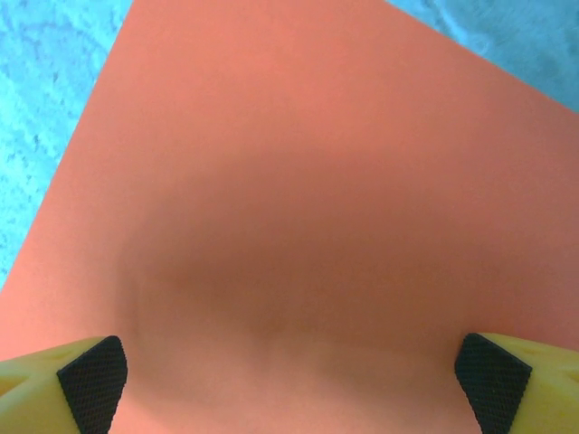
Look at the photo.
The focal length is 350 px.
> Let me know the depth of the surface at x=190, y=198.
Approximately 9.6 cm.
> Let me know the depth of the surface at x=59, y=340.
Approximately 10.7 cm.
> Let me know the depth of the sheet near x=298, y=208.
Approximately 9.3 cm.
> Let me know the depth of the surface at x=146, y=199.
Approximately 9.7 cm.
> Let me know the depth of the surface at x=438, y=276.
Approximately 9.1 cm.
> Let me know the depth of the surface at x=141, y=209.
Approximately 9.8 cm.
